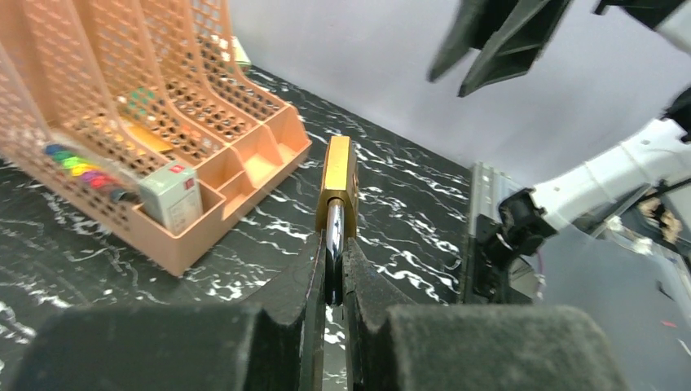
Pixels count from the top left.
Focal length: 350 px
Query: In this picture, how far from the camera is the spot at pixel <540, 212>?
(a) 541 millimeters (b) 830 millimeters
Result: a
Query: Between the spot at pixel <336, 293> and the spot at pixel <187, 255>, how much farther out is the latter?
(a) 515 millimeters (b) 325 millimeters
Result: b
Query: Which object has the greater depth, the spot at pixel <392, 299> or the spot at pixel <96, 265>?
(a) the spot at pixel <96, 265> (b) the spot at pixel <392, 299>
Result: a
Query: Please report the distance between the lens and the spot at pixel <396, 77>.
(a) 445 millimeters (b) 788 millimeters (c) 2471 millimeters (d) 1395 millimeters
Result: b
